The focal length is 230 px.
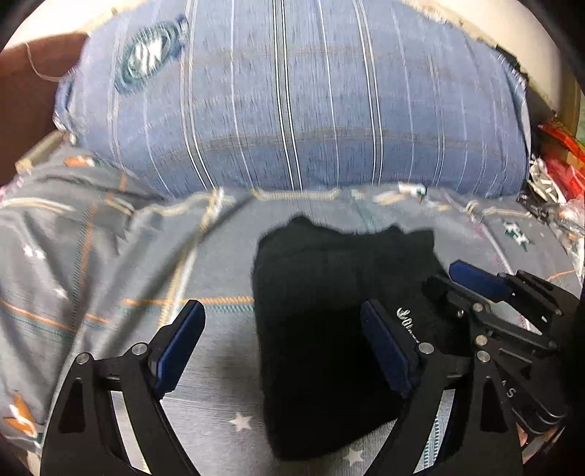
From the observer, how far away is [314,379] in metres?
0.108

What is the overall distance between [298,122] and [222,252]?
23.1 cm

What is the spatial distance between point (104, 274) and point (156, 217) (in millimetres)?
123

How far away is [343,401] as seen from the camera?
0.314 feet

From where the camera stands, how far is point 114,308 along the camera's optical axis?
7.34 inches

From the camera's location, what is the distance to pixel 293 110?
1.024 ft

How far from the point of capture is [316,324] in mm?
130

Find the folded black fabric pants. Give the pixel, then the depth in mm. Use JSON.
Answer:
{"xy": [329, 322], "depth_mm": 129}

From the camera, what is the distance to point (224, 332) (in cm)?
18.3

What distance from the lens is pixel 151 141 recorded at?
0.309 metres

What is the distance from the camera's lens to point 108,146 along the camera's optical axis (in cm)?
29.8

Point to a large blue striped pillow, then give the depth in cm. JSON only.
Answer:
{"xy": [293, 110], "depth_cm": 31.2}

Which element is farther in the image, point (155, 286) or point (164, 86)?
point (164, 86)

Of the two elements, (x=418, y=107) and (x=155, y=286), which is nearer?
(x=155, y=286)

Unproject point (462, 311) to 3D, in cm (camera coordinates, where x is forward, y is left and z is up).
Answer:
(9.9, -11.0, -4.3)

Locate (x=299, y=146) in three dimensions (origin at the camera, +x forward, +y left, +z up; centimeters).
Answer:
(34.1, -2.8, 15.0)

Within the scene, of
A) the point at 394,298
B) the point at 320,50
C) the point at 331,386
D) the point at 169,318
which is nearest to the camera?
the point at 331,386

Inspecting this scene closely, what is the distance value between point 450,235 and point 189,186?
0.426m

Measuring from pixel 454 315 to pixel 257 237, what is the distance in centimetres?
22.2

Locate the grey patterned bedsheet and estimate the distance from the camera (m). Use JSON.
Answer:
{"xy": [110, 293], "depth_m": 0.200}
